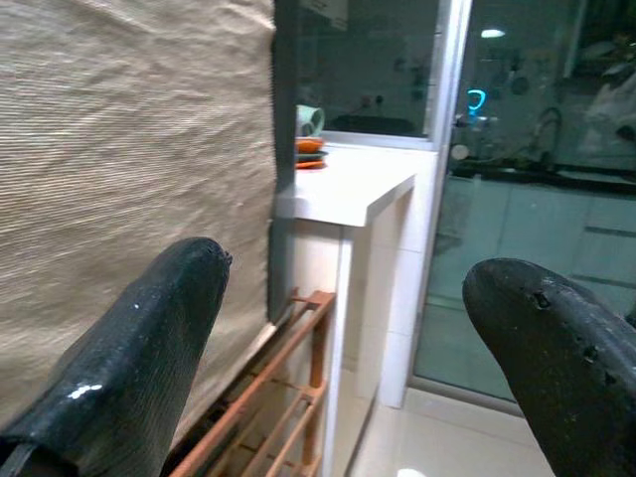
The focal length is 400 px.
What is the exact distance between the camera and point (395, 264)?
1058 mm

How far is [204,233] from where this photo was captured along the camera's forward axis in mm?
319

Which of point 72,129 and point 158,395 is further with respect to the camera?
point 72,129

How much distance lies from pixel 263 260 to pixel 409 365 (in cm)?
89.5

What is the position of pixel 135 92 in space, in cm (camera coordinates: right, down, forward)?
(-11.1, -8.6, 24.3)

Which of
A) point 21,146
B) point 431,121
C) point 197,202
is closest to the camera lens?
point 21,146

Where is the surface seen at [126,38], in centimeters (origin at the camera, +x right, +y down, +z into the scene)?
(-11.1, -11.5, 23.3)

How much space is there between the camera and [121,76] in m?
0.23

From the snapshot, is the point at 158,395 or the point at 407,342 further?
the point at 407,342

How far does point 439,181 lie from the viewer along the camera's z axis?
40.79 inches

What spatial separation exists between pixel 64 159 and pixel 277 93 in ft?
0.82

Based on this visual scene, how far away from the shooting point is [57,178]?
20.5 centimetres

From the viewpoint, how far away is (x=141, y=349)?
6.1cm

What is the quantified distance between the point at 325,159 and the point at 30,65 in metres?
0.88

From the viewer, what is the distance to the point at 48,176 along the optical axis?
20.1 centimetres

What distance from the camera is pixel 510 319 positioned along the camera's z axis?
82 mm

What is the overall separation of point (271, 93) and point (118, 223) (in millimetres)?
221
